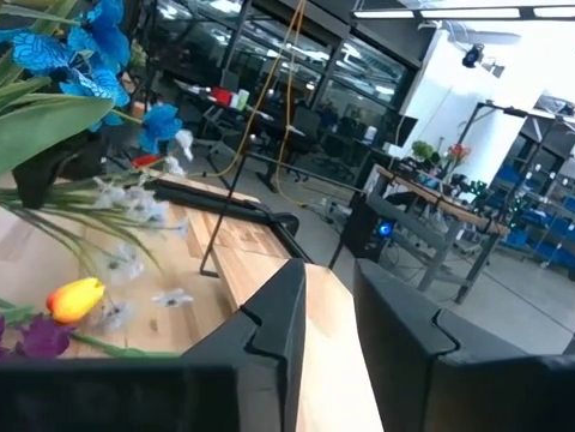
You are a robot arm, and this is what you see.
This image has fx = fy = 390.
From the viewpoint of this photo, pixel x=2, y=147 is 13.1 cm away.
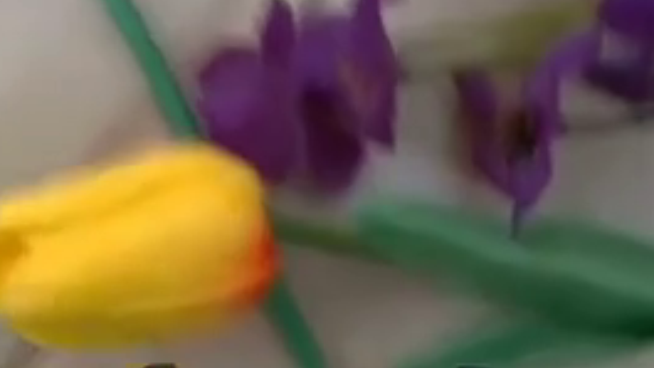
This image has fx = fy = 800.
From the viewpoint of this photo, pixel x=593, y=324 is 15.1 cm away.
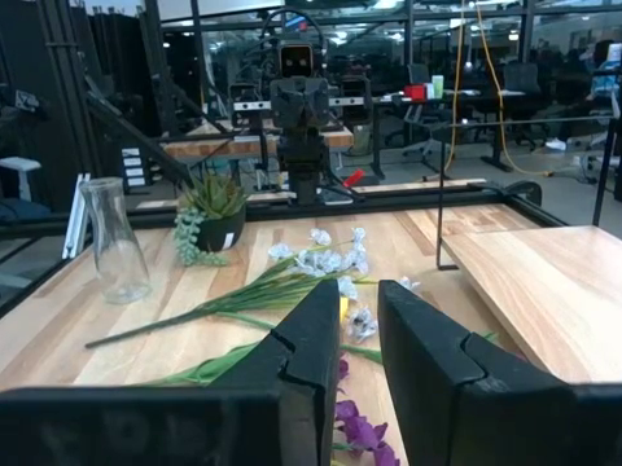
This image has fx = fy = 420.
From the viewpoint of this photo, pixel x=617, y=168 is 311.4 cm away.
